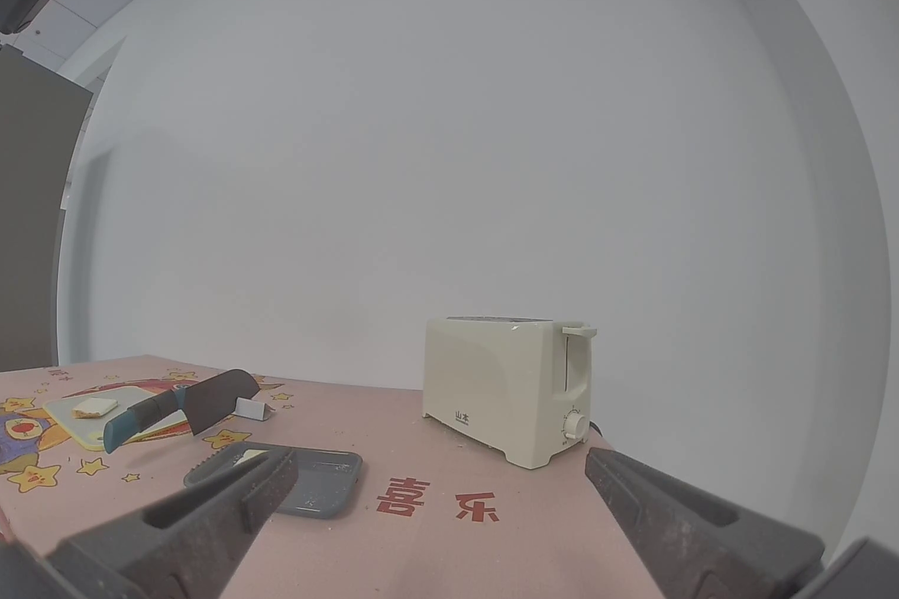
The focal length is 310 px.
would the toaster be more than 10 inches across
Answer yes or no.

no

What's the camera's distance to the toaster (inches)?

around 13.5 inches

